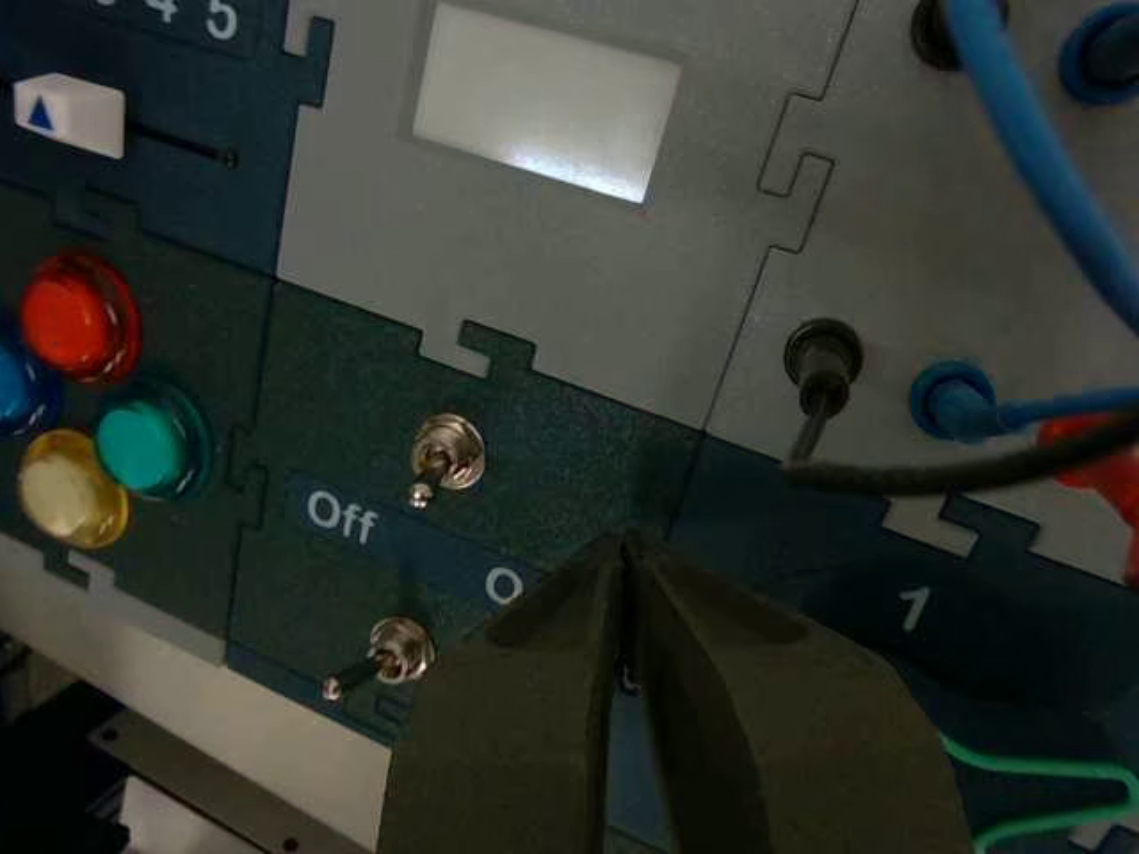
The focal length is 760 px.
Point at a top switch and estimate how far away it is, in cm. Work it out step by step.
Pixel: (72, 111)
Opposite edges: (62, 142), (80, 80)
Span in pixels = √((80 − 62)² + (142 − 80)²) = 65 px
Real span ≈ 1.4 cm
Distance from the camera = focal length × real span ÷ span in pixels = 760 × 1.4 ÷ 65 = 16.4 cm
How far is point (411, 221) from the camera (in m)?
0.154
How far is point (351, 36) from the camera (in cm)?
14.7
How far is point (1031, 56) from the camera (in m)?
0.116
